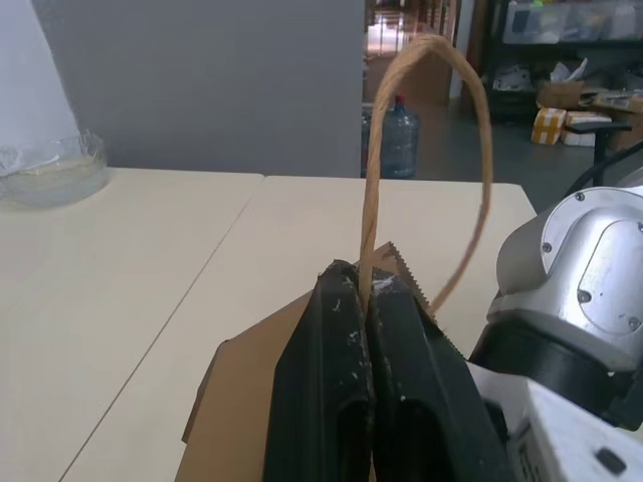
[INFO] depth of the spot at pixel (54, 109): 72.2 cm.
[INFO] distance from the spot at pixel (55, 43) to the spot at pixel (386, 326): 87.0 cm.
[INFO] nearest pick (the spot at pixel (55, 43), the spot at pixel (446, 351)): The spot at pixel (446, 351).
[INFO] camera depth of the spot at pixel (98, 459): 26.7 cm.
[INFO] larger camera distance the spot at pixel (395, 285) or the spot at pixel (253, 248): The spot at pixel (253, 248).
[INFO] direct distance the spot at pixel (54, 109)–the spot at pixel (253, 248): 54.2 cm.
[INFO] viewer distance to the spot at pixel (386, 326): 6.7 cm.
[INFO] real distance the spot at pixel (98, 459) to the spot at pixel (446, 351): 29.7 cm.
